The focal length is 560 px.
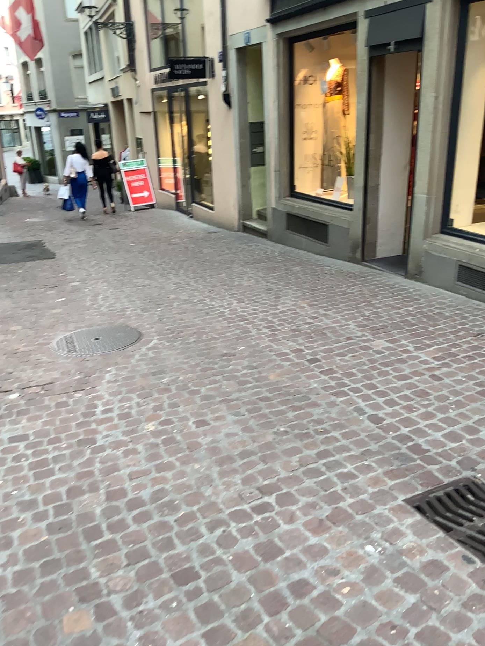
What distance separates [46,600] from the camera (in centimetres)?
193

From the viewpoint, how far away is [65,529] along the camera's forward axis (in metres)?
2.28

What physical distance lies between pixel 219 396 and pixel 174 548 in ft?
4.34

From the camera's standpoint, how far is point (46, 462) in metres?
2.75

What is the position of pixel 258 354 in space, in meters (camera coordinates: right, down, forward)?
(0.12, 0.23, 4.01)

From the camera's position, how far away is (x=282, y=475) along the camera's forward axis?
2572 millimetres

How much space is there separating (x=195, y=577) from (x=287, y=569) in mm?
330

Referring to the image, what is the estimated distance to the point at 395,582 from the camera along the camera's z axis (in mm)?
1934

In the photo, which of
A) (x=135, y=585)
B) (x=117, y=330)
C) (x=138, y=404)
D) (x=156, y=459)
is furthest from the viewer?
(x=117, y=330)

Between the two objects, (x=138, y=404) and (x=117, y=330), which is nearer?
(x=138, y=404)

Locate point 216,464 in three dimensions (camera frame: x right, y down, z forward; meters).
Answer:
(-0.12, 0.68, 2.67)

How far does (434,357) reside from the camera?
373cm

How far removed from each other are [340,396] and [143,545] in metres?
1.55

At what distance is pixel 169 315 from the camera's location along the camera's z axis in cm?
497

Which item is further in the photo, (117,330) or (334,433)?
(117,330)

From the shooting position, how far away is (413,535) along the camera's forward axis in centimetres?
216

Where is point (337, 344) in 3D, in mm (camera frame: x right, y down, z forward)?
(696, 155, 4096)

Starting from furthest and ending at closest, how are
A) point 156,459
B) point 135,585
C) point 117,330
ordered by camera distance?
point 117,330 → point 156,459 → point 135,585

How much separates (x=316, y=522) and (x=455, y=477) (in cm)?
71

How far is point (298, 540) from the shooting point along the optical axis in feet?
7.09

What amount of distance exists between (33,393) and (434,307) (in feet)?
10.5

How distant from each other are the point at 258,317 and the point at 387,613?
313cm
